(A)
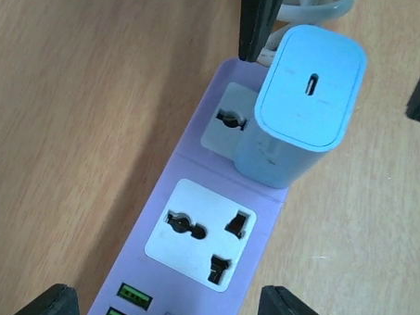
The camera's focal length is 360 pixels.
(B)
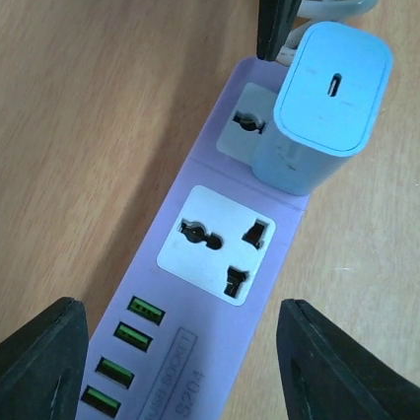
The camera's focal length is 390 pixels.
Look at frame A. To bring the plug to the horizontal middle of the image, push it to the left.
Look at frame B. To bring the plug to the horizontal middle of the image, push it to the left.
